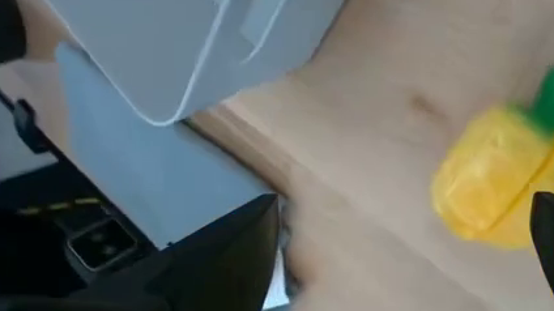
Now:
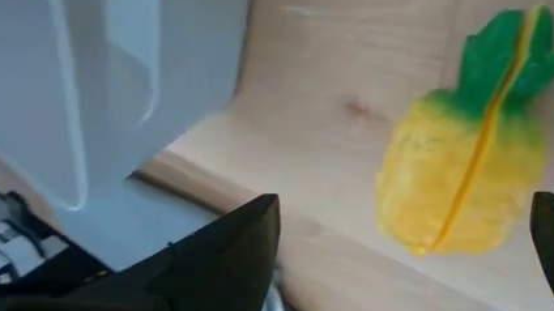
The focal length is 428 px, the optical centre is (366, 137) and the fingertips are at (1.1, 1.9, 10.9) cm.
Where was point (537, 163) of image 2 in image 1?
out of view
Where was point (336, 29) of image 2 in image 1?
[426, 28]
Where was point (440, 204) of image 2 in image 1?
[503, 197]
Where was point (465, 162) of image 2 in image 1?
[534, 167]
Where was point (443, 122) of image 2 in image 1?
[522, 129]
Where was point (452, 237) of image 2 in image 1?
[504, 226]
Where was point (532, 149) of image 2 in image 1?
out of view
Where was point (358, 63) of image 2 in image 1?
[438, 63]
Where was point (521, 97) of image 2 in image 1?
out of view
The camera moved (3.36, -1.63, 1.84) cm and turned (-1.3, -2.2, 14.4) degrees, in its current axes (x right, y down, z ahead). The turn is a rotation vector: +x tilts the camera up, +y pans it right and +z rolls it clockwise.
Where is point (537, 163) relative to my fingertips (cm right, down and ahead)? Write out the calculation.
In image 1: out of view, so can't triangulate
Depth by eye ≈ 12.9 cm
Right of the camera = (x - centre x) * depth / focal length = (537 - 366) * 12.9 / 428 = 5.2 cm
Down from the camera = (y - centre y) * depth / focal length = (163 - 137) * 12.9 / 428 = 0.8 cm
From the fingertips = (right, down, depth) - fingertips = (5.2, 0.8, 12.9) - (1.1, 1.9, 10.9) = (4.1, -1.1, 2.0) cm
Between the fingers? no
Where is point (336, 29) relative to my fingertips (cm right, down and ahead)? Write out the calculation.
In image 1: (426, 28)
Lens distortion: small
Corrected for the turn = (426, 28) rotated by (1.3, 2.2, -14.4) degrees = (412, 3)
Parallax in x = 412 - 336 = 76 px
Pixels from centre = 412 - 366 = 46 px
Depth = (focal length * move right - pixels from centre * move ahead) / parallax = (428 * 3.36 - 46 * 1.84) / 76 = (1438.08 - 84.64) / 76 = 1353.44 / 76 = 17.8 cm
Right of the camera = (x - centre x) * depth / focal length = (336 - 366) * 17.8 / 428 = -1.2 cm
Down from the camera = (y - centre y) * depth / focal length = (29 - 137) * 17.8 / 428 = -4.5 cm
From the fingertips = (right, down, depth) - fingertips = (-1.2, -4.5, 17.8) - (1.1, 1.9, 10.9) = (-2.3, -6.4, 6.9) cm
Between the fingers? no
